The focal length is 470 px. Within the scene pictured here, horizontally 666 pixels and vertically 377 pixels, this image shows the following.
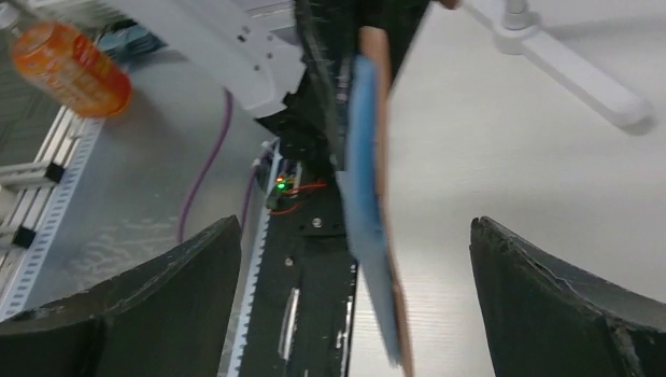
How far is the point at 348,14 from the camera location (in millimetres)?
169

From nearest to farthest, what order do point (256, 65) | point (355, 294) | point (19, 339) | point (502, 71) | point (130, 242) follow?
point (19, 339)
point (256, 65)
point (355, 294)
point (502, 71)
point (130, 242)

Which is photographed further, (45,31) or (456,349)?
(45,31)

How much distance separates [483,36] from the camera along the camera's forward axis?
1.889 ft

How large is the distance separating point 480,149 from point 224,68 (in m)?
0.282

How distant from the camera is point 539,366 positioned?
91 mm

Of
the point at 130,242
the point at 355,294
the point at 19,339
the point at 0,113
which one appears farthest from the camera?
the point at 0,113

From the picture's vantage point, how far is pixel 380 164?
17.0cm

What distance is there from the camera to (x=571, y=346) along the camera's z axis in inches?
3.04

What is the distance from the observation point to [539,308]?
0.299 feet

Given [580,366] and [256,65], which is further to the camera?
[256,65]

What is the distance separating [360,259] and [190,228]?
45.8 centimetres

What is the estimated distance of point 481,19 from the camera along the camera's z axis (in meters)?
0.578

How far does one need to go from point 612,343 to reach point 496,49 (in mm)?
556

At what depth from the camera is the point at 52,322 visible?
0.230 ft

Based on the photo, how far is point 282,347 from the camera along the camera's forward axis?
481mm

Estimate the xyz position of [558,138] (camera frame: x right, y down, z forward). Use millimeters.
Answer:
(239, -53, 475)

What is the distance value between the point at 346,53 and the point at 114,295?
0.127 metres

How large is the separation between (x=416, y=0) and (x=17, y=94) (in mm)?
3014

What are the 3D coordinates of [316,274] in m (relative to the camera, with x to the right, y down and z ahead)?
(-0.016, 0.091, 0.505)

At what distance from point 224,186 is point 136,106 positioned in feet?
0.882

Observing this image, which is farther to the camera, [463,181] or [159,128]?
[159,128]

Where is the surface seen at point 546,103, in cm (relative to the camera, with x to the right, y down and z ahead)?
(23.7, -9.4, 49.9)
